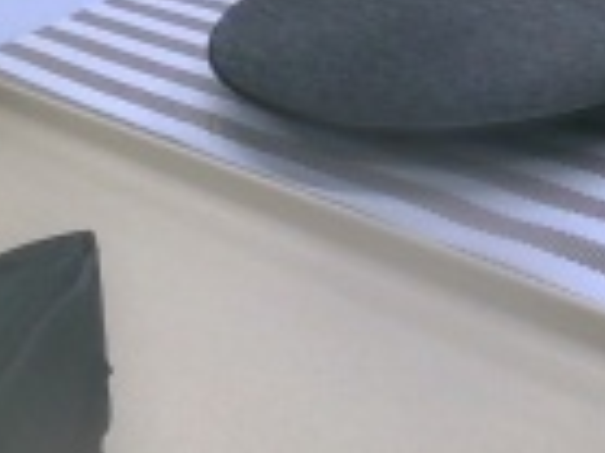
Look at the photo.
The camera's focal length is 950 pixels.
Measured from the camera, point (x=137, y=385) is 9.5 in away.
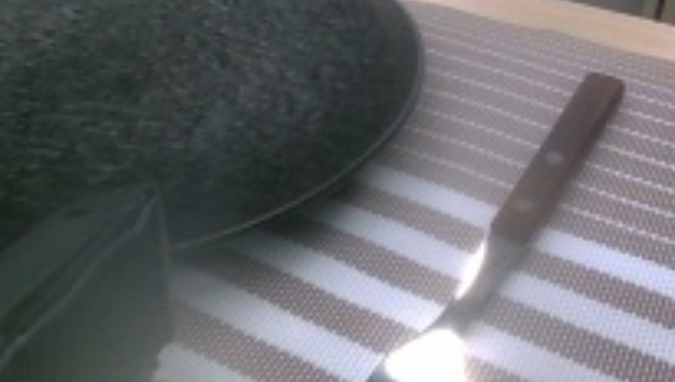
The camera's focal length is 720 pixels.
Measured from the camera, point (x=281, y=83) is 10.7 in away.
